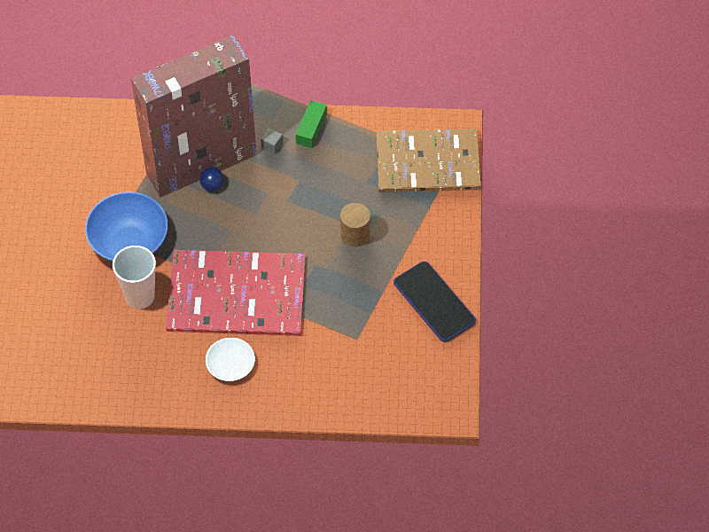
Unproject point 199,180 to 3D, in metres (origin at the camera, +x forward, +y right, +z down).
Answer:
(3.653, -0.269, -0.149)

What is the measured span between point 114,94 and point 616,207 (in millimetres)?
1185

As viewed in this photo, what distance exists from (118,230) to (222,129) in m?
0.254

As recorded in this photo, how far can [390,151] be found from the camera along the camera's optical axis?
145.62 inches

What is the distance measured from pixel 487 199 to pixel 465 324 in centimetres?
122.8

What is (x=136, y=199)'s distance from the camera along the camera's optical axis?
11.870 feet

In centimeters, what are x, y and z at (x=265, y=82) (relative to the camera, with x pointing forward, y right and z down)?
(488.9, -20.7, -42.6)

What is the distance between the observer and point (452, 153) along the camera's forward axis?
3.695m

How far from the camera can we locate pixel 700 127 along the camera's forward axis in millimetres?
4819

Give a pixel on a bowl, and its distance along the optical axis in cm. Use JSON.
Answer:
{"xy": [229, 359], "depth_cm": 349.4}

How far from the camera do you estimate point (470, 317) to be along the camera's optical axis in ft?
11.577

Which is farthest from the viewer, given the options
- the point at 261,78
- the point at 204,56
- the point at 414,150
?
the point at 261,78

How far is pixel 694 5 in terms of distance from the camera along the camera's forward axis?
5001 mm

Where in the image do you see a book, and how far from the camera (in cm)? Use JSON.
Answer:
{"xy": [428, 160], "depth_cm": 368.8}

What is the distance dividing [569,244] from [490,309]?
24.4 centimetres

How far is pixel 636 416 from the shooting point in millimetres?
4436

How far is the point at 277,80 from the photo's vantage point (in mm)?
4893

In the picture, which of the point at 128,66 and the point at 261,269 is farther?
the point at 128,66

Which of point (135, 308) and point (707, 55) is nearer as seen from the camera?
point (135, 308)
